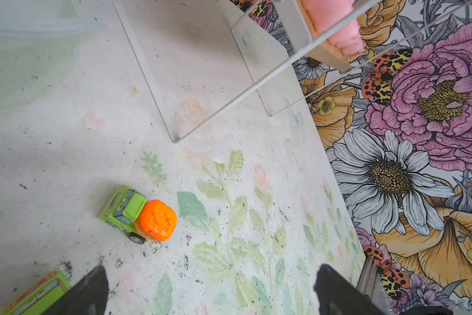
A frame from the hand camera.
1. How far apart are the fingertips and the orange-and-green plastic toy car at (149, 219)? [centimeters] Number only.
7.7
